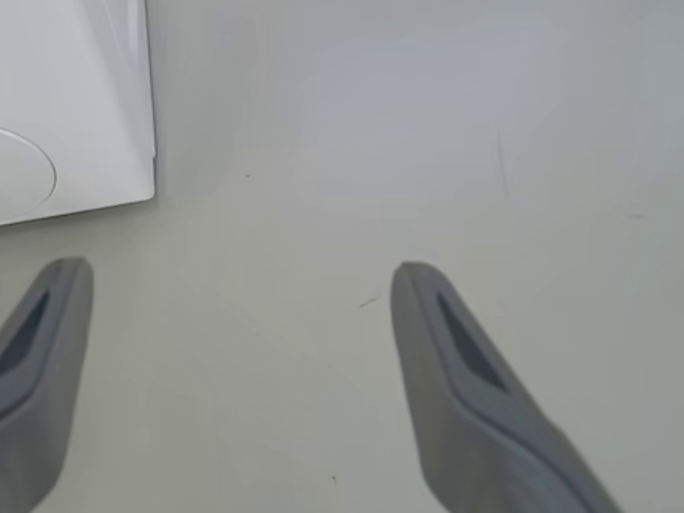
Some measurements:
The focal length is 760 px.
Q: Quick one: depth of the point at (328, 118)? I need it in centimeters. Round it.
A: 53 cm
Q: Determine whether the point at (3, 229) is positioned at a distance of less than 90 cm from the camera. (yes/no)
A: Yes
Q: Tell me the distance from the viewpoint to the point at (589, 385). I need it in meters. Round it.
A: 0.44 m
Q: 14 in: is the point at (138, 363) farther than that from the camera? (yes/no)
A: Yes
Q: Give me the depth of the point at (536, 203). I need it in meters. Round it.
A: 0.49 m
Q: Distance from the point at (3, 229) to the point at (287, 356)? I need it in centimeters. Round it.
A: 22 cm
